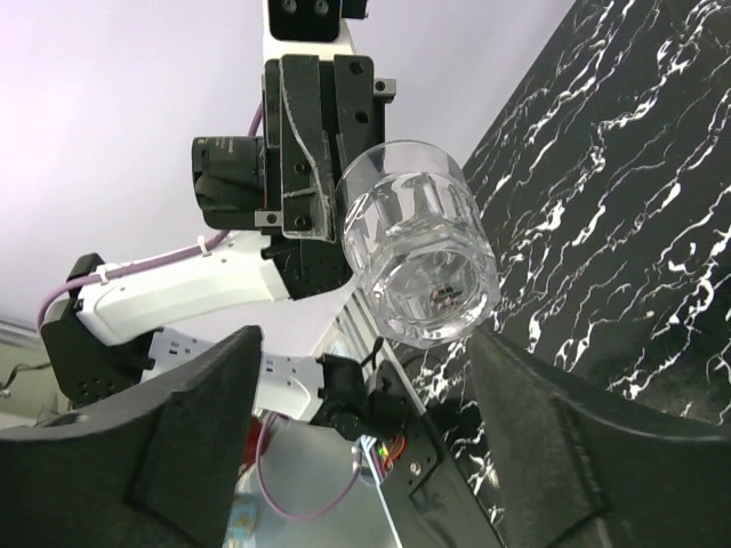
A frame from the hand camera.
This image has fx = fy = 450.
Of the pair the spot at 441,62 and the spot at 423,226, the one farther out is the spot at 441,62.
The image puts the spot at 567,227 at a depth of 51.5 centimeters.
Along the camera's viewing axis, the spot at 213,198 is 32.8 centimeters out.
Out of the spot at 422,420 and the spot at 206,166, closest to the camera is the spot at 206,166.
